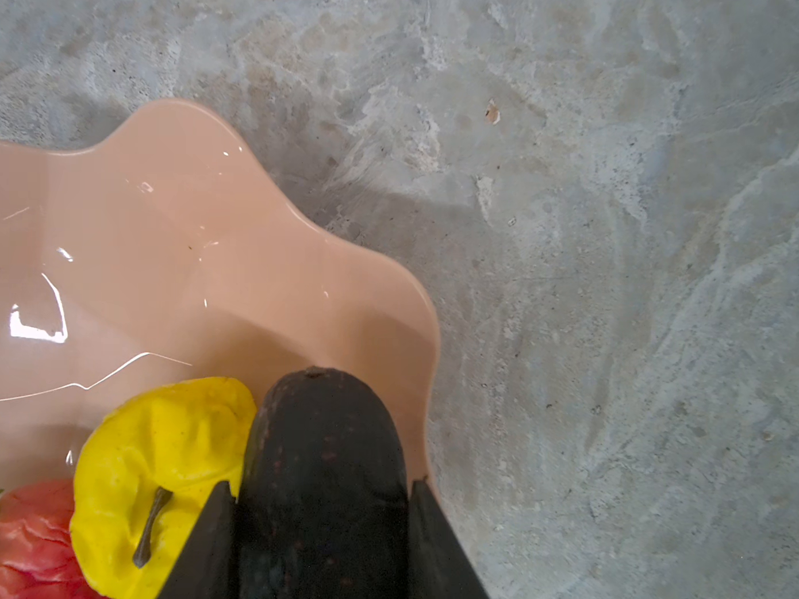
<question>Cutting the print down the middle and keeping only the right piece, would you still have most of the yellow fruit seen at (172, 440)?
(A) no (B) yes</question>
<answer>(A)</answer>
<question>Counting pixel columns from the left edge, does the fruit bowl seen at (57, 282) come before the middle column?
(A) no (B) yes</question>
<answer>(B)</answer>
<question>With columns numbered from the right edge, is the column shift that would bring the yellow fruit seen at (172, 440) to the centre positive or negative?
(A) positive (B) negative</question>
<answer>(B)</answer>
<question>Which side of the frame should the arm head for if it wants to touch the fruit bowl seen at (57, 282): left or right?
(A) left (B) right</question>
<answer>(A)</answer>
